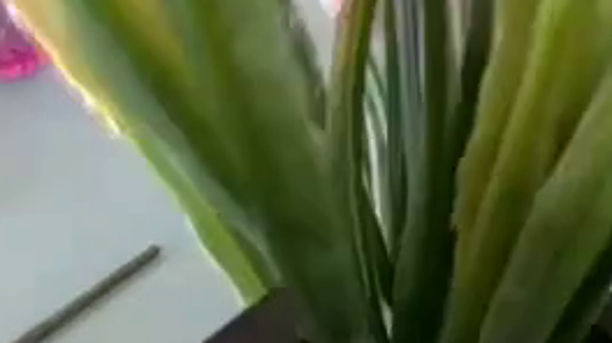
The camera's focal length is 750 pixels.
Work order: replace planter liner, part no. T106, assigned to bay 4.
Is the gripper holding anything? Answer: No gripper fingers can be made out in view, so I can't tell whether it is holding anything.
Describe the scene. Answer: Long, broad green leaves or stems fill most of the view, some with a yellowish tint, rising from something dark at the bottom. Behind them is a pale surface with a thin, dark stick-like object on it at the lower left. A bright pink object is partly visible at the upper left edge.
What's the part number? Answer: The part number is T106.
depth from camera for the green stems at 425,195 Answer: 0.081 meters
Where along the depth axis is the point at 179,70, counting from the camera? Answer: 0.070 meters
